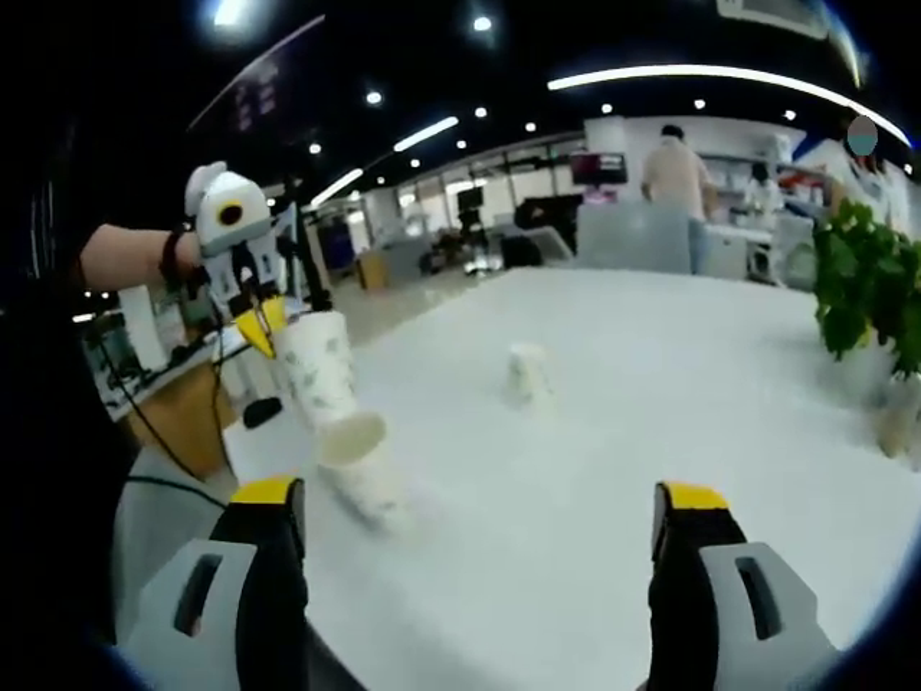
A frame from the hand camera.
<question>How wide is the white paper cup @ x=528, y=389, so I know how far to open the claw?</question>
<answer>Approx. 5.2 centimeters.</answer>
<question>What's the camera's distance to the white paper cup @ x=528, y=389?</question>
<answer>Approx. 38.3 centimeters.</answer>
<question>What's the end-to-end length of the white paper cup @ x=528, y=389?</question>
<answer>Approx. 8.4 centimeters.</answer>
